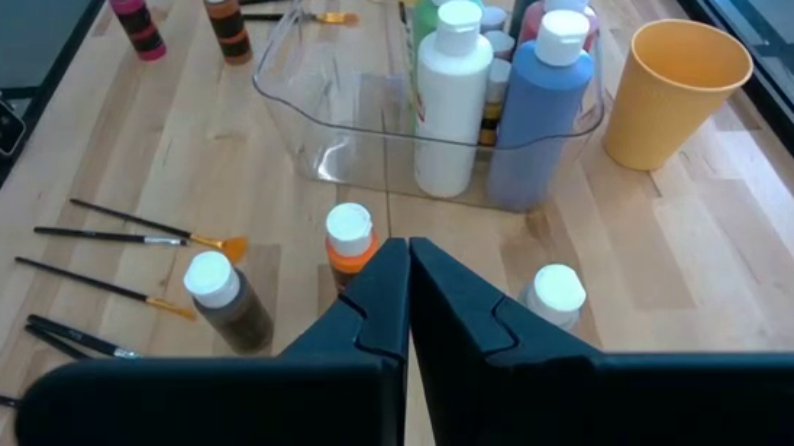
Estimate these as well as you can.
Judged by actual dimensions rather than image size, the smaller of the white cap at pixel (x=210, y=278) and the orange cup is the white cap.
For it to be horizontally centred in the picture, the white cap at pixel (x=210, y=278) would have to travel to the right.
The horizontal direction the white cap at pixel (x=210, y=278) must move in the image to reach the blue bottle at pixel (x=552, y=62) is right.
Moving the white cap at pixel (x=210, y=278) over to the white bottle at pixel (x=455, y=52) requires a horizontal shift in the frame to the right.
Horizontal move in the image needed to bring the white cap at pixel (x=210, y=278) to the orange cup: right.
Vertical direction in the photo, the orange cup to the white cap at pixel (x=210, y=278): down.
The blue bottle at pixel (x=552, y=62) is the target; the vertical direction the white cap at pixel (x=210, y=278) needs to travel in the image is up.
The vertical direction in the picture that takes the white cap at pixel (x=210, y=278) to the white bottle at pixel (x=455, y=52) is up.
